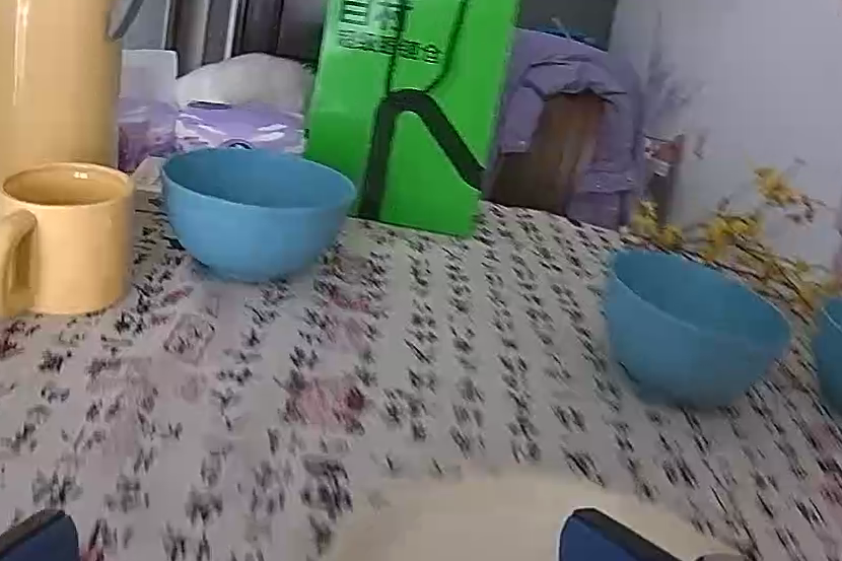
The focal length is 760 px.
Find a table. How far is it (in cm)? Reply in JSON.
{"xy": [224, 406], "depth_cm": 41.2}
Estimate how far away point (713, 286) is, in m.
0.54
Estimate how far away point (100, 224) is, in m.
0.46
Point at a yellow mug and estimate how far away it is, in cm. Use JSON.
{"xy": [62, 238], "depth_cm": 44.6}
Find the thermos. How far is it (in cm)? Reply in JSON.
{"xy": [42, 30], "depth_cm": 50.9}
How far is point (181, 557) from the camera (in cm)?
30.7
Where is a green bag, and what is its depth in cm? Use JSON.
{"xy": [412, 81], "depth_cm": 66.8}
